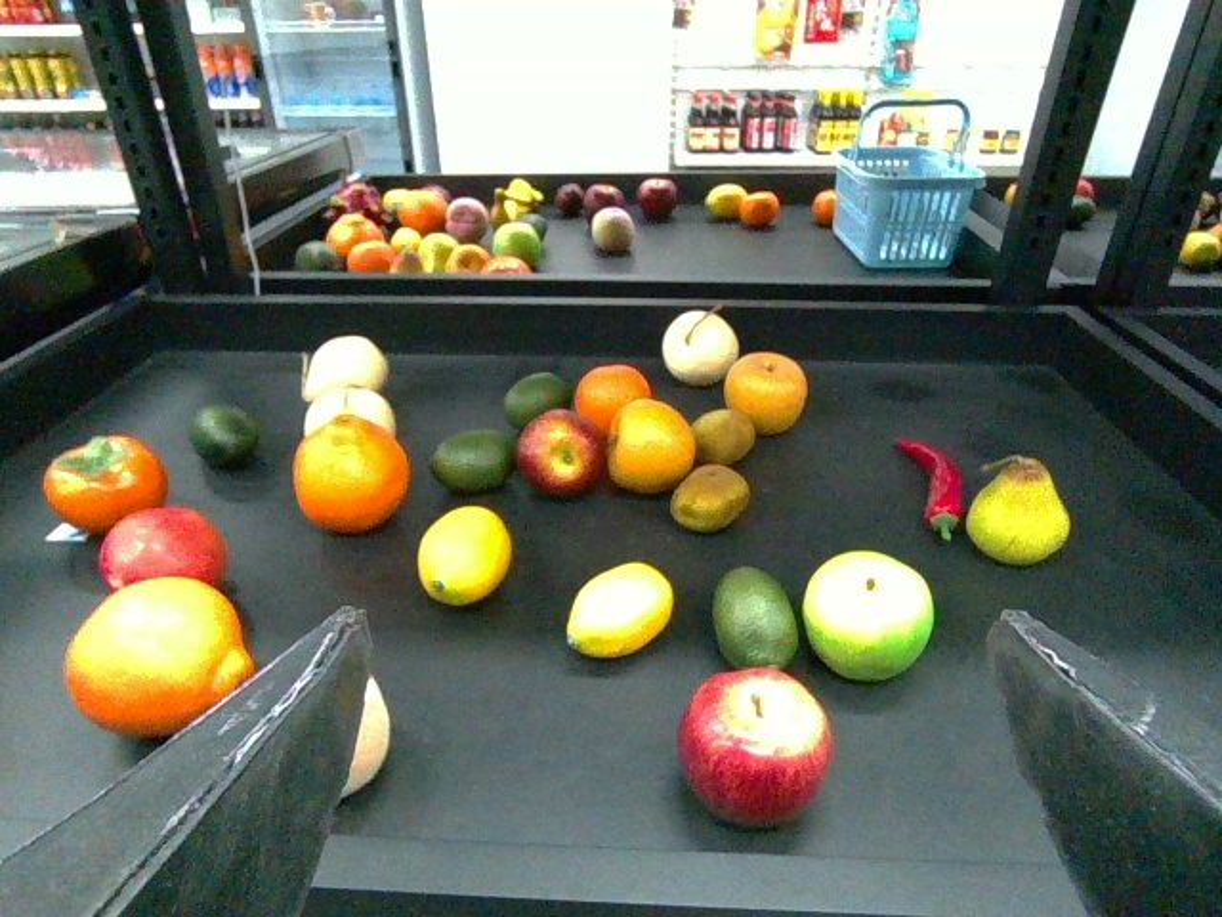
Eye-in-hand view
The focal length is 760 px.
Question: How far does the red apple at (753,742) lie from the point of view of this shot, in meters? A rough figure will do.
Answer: about 0.40 m

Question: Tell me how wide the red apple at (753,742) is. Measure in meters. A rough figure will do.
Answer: about 0.08 m

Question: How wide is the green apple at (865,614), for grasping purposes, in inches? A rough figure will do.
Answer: about 3 in

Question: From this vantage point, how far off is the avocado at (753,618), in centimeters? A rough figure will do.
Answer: about 52 cm

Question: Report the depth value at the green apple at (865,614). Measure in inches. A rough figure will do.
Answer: about 20 in

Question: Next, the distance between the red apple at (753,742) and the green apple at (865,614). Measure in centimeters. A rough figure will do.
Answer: about 15 cm

